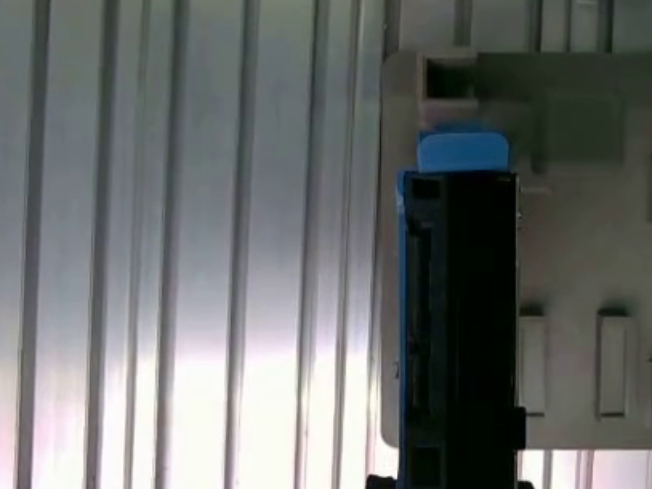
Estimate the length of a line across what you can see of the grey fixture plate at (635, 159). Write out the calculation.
Physical size: about 21.6 cm
Opposite edges: (579, 55), (579, 446)
Apparent size = 446 - 55 = 391 px
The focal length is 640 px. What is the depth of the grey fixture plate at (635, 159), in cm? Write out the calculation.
Distance from the camera = focal length * physical size / apparent size = 640 * 21.6 / 391 = 35.4 cm
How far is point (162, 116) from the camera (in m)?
0.36
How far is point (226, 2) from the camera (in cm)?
35.5
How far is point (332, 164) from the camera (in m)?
0.36
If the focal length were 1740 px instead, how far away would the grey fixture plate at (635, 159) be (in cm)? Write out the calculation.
Distance from the camera = focal length * physical size / apparent size = 1740 * 21.6 / 391 = 96.1 cm
